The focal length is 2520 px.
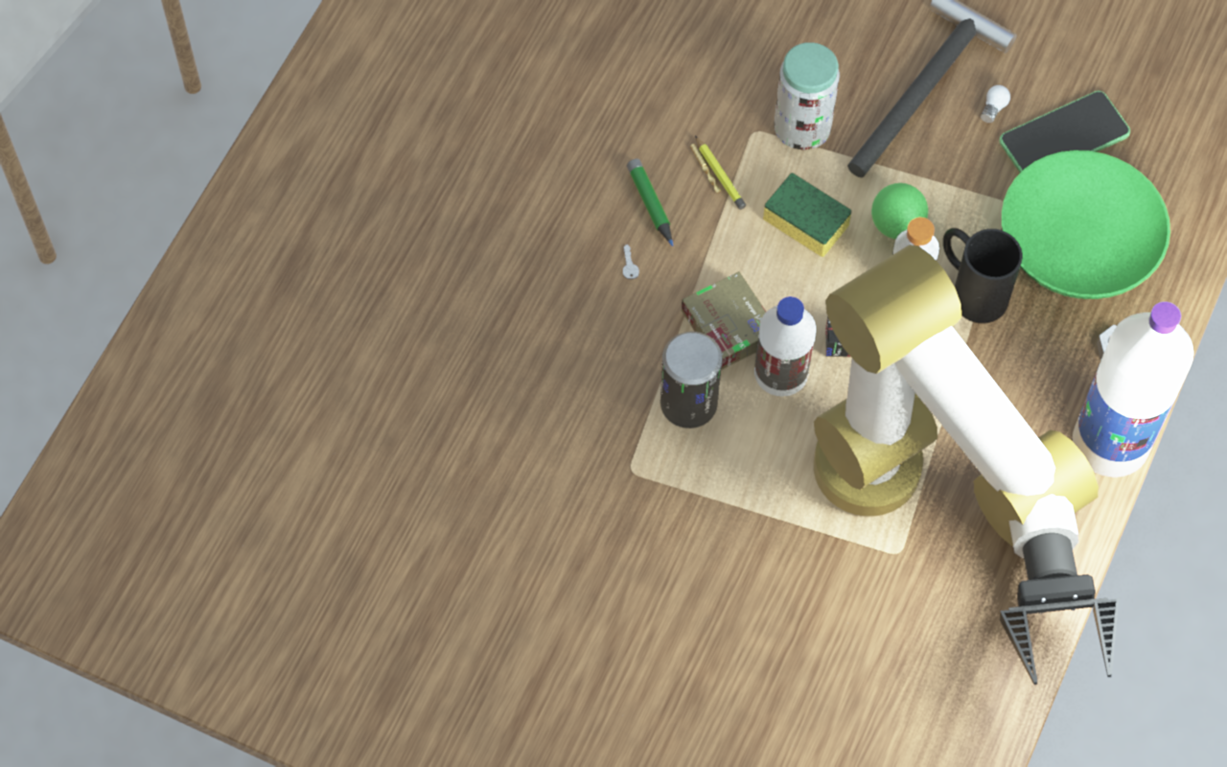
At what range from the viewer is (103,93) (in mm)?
4134

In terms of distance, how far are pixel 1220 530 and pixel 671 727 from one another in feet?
4.541

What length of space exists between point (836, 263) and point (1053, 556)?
0.475m

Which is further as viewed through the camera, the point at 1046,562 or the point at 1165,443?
the point at 1165,443

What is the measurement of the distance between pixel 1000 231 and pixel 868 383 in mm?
359

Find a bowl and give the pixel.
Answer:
(1086, 224)

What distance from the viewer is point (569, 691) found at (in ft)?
8.993

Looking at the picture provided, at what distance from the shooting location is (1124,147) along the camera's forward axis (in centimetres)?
305.0

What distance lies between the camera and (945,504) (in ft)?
9.321

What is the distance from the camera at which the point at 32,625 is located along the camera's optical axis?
2771 mm

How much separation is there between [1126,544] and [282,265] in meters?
1.473

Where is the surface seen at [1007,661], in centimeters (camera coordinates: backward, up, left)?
(-275.9, -30.4, -43.1)

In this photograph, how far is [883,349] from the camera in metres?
2.490

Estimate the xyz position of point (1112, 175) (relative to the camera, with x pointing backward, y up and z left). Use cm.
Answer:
(-299.2, 24.6, -59.2)

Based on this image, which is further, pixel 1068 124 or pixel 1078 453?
pixel 1068 124

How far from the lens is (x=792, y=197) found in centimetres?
297.4

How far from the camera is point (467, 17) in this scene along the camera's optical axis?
3.127m

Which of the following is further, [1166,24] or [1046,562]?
[1166,24]
